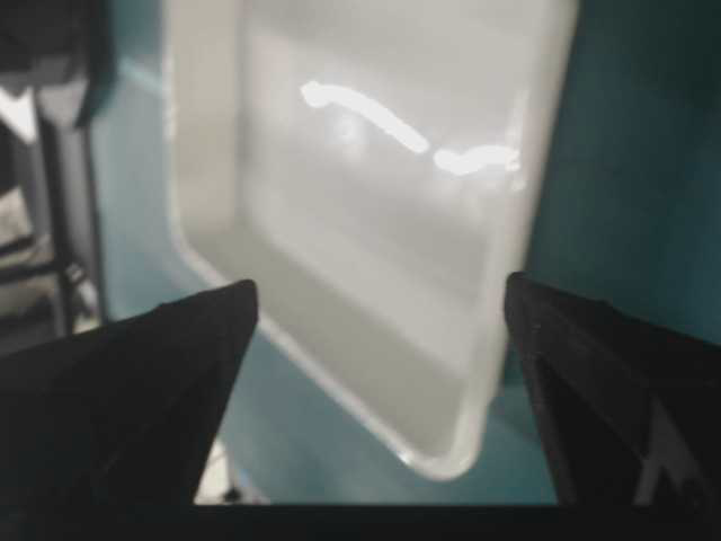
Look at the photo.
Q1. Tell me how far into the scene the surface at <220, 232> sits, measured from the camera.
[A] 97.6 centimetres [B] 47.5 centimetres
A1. [B] 47.5 centimetres

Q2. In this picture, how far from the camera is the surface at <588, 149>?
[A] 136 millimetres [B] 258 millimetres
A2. [B] 258 millimetres

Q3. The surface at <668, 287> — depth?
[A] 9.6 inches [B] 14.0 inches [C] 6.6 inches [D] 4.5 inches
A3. [A] 9.6 inches

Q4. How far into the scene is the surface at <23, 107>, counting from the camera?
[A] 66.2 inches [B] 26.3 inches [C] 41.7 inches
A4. [C] 41.7 inches

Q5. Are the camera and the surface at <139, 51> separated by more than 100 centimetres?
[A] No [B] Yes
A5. [A] No

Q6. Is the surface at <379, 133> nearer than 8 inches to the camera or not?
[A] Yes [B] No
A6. [B] No

